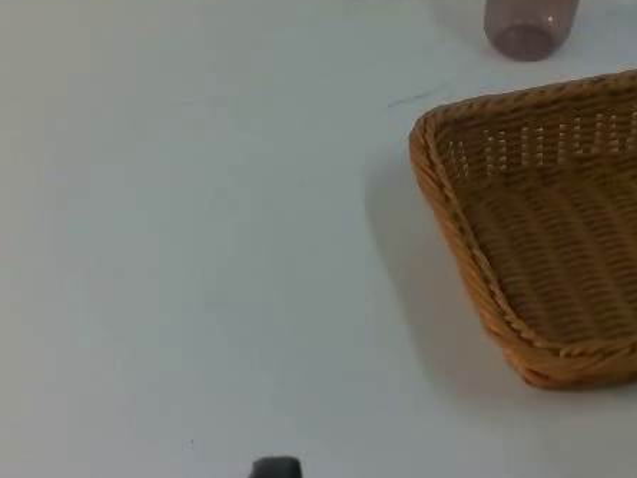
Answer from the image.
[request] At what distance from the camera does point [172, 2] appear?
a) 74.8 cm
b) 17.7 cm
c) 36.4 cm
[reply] a
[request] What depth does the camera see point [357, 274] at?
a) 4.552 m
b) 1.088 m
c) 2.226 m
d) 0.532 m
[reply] d
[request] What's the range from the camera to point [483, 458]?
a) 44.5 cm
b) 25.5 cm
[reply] a
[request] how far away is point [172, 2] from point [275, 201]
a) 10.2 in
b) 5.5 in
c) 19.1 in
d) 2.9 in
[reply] a
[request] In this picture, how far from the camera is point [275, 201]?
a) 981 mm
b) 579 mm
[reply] b
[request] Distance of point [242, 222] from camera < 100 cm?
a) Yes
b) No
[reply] a
